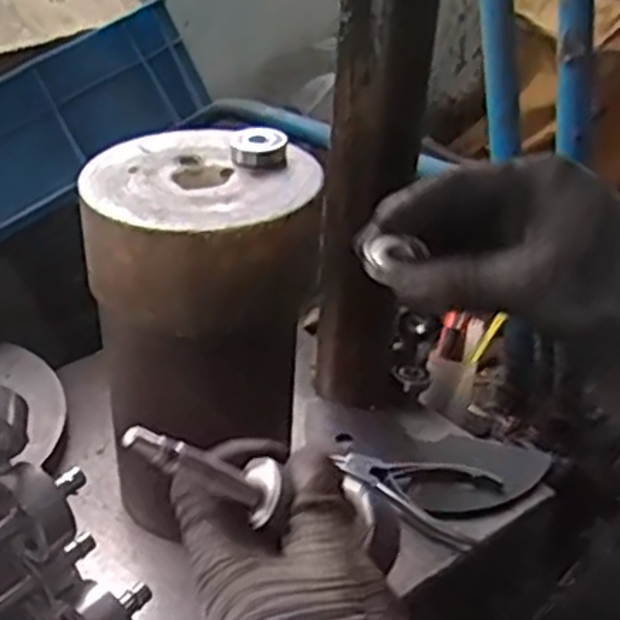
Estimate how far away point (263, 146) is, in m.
0.529
